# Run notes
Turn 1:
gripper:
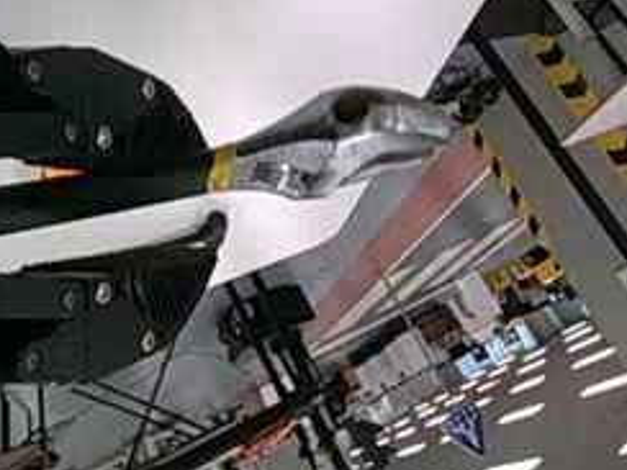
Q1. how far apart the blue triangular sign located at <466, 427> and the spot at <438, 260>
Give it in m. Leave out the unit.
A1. 2.09

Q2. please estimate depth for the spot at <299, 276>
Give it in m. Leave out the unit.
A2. 4.37

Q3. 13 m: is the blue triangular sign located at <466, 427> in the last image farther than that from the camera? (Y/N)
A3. N

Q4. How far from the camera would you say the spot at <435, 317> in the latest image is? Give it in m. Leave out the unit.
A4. 10.18

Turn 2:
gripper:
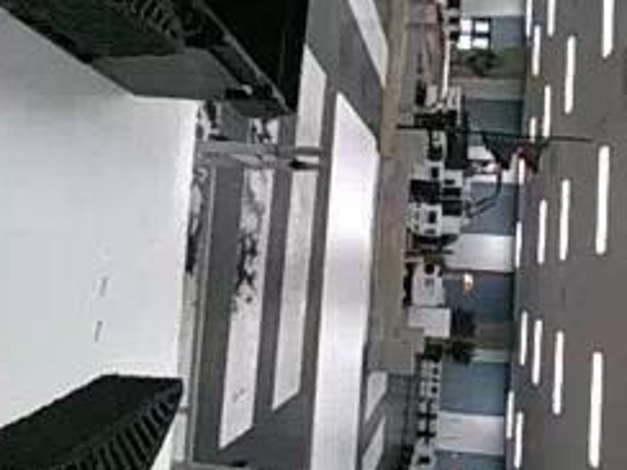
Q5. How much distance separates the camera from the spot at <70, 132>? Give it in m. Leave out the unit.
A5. 0.45

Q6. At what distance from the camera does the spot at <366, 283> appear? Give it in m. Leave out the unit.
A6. 1.73

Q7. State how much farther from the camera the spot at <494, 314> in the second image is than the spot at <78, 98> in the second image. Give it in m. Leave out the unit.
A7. 12.69

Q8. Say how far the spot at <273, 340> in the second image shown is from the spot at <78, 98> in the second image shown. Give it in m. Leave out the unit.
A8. 2.95

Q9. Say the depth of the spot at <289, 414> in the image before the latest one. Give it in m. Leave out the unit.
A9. 1.74

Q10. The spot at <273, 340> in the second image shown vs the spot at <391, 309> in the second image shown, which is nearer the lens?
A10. spot at <273, 340> in the second image shown

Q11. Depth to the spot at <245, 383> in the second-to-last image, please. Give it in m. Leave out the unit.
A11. 6.37

